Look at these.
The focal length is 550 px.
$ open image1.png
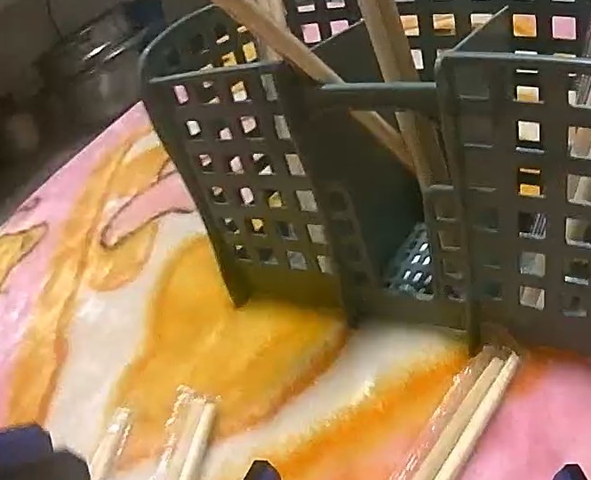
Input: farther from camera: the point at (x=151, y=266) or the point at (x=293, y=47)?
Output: point at (x=151, y=266)
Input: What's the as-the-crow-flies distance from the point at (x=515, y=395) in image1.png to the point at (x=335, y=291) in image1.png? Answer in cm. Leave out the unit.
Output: 8.2
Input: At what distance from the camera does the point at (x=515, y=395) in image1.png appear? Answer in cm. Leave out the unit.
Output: 16.4
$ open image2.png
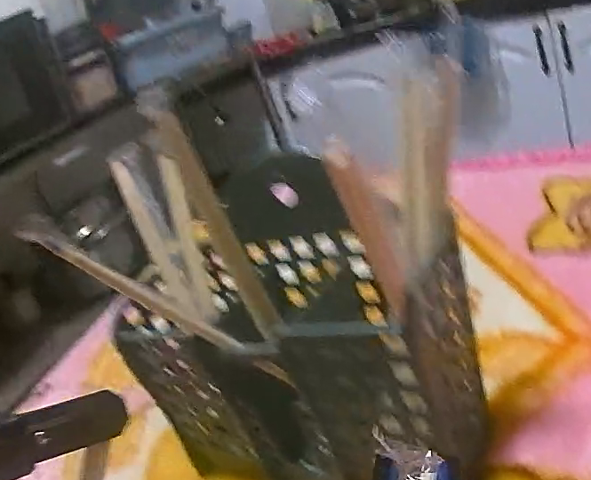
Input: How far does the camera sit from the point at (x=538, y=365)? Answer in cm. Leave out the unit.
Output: 29.2
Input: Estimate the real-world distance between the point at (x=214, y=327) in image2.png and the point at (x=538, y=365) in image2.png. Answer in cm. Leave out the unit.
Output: 18.6
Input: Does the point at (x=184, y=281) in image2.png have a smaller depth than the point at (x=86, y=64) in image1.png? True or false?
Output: True.
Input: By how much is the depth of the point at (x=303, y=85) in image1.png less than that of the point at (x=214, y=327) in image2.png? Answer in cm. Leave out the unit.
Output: 10.5
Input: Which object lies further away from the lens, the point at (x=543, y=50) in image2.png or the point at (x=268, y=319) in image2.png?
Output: point at (x=543, y=50) in image2.png
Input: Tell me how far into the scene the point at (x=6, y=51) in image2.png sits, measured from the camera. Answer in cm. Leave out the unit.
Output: 90.2
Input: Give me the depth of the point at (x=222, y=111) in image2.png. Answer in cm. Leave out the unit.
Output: 176.6
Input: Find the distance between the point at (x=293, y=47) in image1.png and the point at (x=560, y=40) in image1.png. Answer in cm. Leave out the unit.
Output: 9.6
